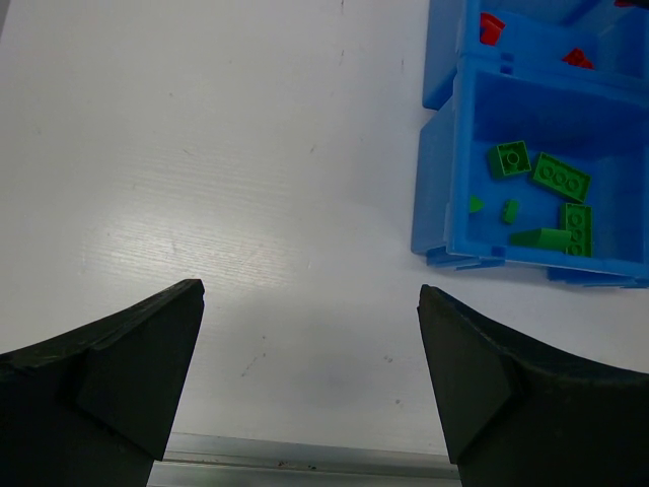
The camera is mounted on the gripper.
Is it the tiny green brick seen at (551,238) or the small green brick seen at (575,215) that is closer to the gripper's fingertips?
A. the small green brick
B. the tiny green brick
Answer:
B.
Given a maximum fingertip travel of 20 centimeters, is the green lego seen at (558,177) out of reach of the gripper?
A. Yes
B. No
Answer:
A.
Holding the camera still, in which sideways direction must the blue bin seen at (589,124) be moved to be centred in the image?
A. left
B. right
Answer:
A.
